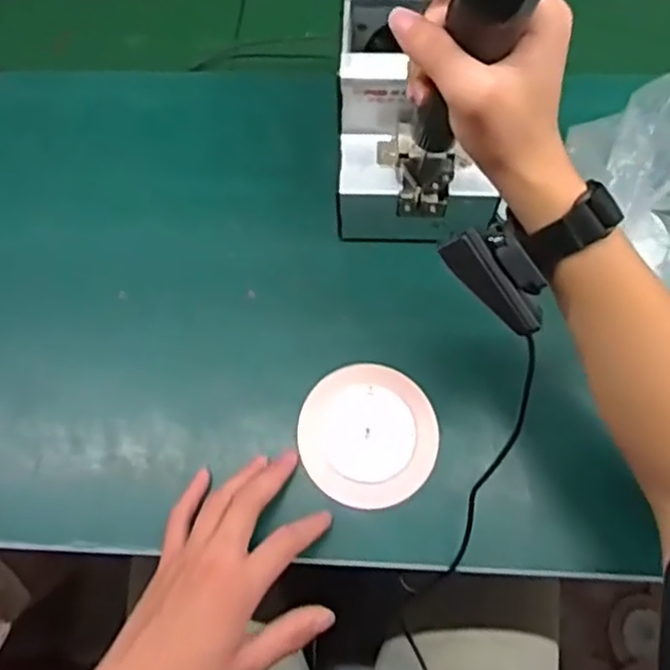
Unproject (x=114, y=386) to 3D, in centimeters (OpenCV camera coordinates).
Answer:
(-17.5, 3.7, 53.6)

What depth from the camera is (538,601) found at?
26.30 inches

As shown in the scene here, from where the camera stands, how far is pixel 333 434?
0.510 m

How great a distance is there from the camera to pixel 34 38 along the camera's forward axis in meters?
0.690

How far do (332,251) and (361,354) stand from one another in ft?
0.307

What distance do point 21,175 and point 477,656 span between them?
59.0 centimetres

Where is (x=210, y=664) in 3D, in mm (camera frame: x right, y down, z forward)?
(-73, 187, 421)

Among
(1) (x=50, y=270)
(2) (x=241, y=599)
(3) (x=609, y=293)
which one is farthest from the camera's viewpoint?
(1) (x=50, y=270)

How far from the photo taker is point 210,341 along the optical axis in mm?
545

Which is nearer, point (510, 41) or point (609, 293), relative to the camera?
point (510, 41)

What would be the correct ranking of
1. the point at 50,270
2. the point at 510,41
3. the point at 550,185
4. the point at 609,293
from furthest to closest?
1. the point at 50,270
2. the point at 609,293
3. the point at 550,185
4. the point at 510,41

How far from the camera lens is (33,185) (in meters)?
0.582

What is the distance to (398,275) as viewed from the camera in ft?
1.760

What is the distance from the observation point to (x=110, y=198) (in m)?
0.584

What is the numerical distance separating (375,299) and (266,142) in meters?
0.189

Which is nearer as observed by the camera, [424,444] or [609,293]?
[609,293]

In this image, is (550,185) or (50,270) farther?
(50,270)

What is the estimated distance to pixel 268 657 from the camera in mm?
439

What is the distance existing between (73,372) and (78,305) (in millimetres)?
59

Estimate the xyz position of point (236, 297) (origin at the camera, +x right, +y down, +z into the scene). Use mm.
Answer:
(-84, -35, 561)

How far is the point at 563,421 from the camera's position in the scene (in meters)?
0.505

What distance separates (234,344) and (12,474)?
188 mm

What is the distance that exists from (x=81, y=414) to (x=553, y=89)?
41.5 centimetres
